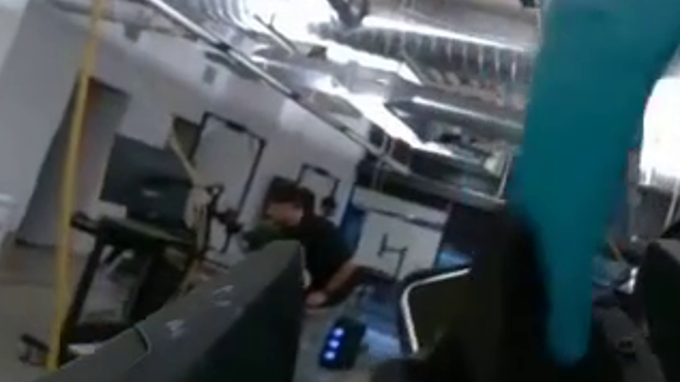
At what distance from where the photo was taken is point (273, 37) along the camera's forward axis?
509.8 centimetres

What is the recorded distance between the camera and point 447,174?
5139 millimetres

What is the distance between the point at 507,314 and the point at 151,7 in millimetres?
5575

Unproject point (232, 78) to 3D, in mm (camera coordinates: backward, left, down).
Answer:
(-5320, 795, -855)

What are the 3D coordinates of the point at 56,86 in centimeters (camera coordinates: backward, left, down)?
(-570.3, 222.4, -83.1)

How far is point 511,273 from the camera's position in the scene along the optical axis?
12.8 centimetres

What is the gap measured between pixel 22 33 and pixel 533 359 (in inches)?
246.26

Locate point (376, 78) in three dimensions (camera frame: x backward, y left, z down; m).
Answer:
(-5.116, -0.279, -0.835)

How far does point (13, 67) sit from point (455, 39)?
3.572 m

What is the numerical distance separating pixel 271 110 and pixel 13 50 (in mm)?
2146

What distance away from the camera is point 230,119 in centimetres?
526.2

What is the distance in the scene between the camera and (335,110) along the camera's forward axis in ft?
17.225

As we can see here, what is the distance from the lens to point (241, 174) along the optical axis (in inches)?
196.45

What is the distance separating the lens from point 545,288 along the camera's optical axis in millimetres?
127

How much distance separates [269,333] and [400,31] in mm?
4391

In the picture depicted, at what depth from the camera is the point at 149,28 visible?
17.689ft

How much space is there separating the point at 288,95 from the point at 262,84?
213 millimetres

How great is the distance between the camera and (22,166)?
5.557 m
